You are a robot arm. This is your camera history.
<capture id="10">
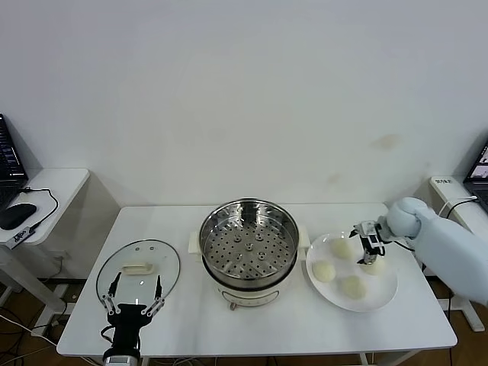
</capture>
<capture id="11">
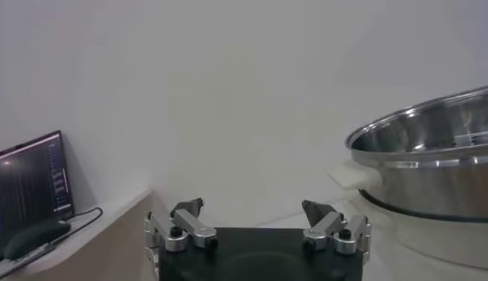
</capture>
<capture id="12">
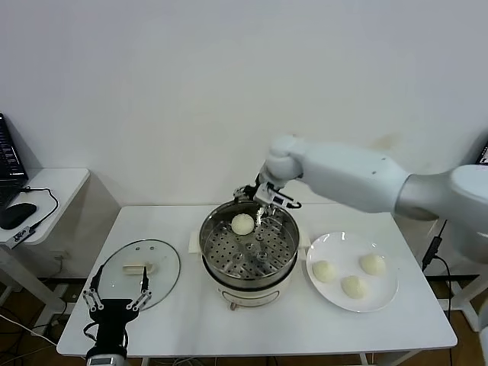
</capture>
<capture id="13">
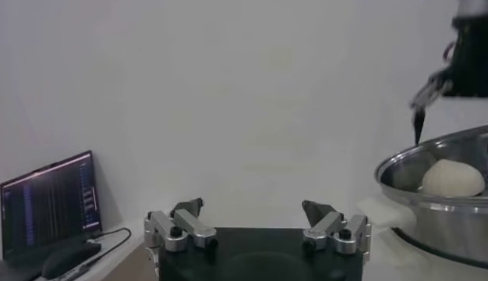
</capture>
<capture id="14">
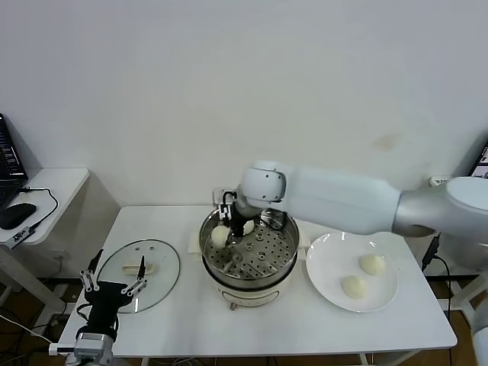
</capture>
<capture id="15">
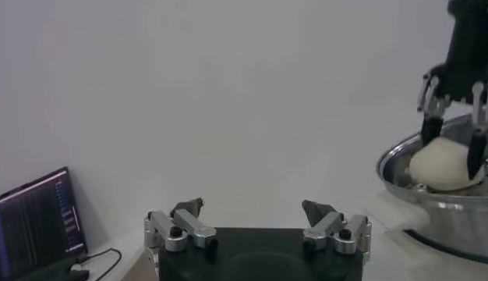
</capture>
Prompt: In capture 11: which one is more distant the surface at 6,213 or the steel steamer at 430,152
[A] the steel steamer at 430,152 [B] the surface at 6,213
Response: [B]

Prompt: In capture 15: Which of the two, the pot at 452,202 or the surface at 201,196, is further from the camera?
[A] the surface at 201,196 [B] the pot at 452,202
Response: [A]

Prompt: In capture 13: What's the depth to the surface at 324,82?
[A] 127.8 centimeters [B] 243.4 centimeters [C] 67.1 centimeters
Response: [C]

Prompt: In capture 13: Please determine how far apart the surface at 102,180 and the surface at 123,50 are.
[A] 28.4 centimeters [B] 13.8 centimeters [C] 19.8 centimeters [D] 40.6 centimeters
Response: [D]

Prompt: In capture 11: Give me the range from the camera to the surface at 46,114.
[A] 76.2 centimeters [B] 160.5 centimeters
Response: [A]

